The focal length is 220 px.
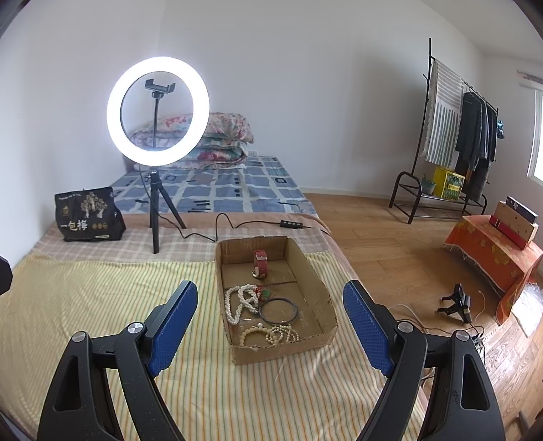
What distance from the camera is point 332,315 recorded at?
311mm

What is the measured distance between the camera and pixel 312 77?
1.438m

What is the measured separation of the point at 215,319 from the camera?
34.8 centimetres

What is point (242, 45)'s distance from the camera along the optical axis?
1257 millimetres

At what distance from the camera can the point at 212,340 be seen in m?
0.308

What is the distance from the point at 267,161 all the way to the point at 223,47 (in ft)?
3.222

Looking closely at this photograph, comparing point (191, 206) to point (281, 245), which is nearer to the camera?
point (281, 245)

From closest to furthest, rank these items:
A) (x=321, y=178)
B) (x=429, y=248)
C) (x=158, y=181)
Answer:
(x=158, y=181), (x=429, y=248), (x=321, y=178)

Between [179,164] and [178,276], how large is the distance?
935 mm

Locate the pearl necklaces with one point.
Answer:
(241, 300)

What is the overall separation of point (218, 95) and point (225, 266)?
145.6cm

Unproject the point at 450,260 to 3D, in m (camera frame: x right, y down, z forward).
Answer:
(1.245, 0.271, 1.130)

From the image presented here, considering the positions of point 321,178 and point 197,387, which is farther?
point 321,178

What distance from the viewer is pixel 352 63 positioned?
1381 millimetres

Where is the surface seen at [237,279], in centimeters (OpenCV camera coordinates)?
(-6.9, 12.3, 43.8)

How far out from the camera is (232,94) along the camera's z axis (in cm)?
145.1

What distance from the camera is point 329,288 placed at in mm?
440

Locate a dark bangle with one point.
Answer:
[278,310]

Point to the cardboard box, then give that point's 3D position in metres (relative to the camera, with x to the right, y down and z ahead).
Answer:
(312, 272), at (0.077, 0.097, 0.400)

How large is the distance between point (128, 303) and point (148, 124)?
1076mm

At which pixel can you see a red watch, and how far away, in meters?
(261, 261), 0.418 meters
